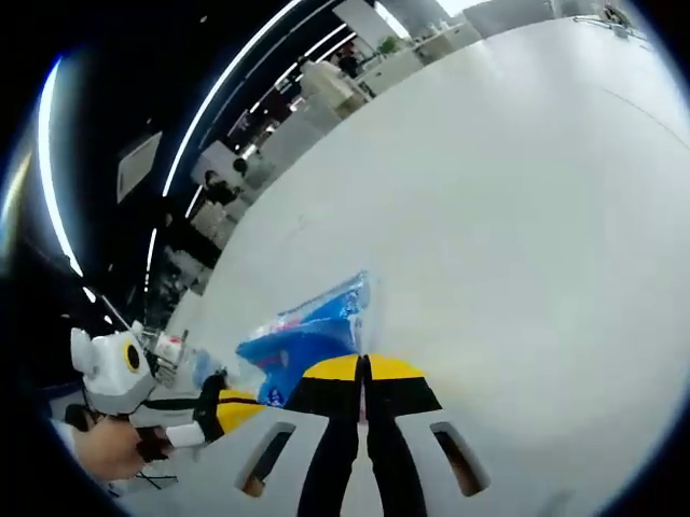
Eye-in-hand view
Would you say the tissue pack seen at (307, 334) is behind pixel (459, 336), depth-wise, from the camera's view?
Yes

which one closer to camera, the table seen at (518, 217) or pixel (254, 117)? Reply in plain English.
Pretty sure it's the table seen at (518, 217).

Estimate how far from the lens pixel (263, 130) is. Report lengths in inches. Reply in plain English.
It's about 116.5 in away.

